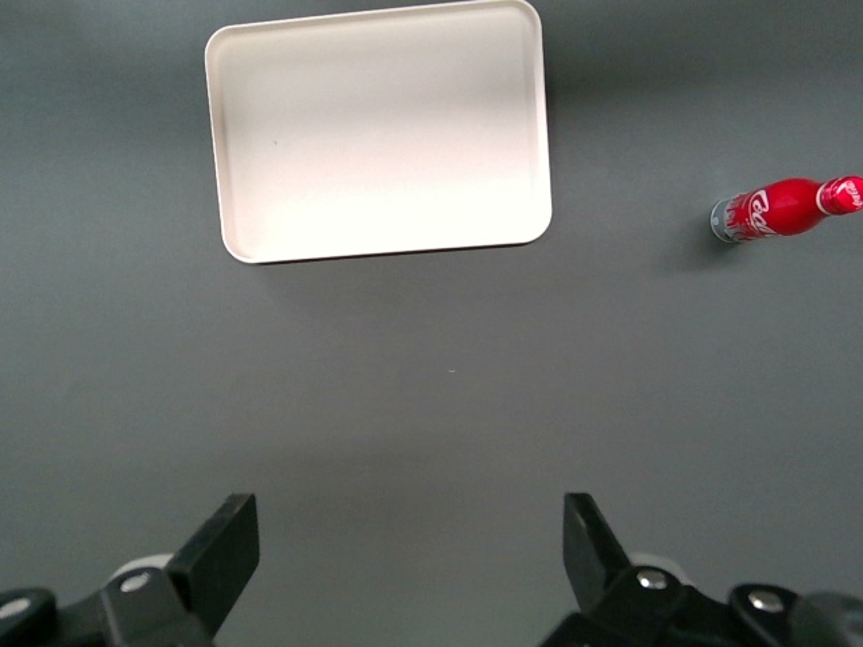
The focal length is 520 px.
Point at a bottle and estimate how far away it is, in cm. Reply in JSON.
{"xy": [786, 208], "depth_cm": 45.2}
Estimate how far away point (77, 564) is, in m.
0.65
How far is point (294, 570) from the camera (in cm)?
62.9
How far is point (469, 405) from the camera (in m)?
0.60
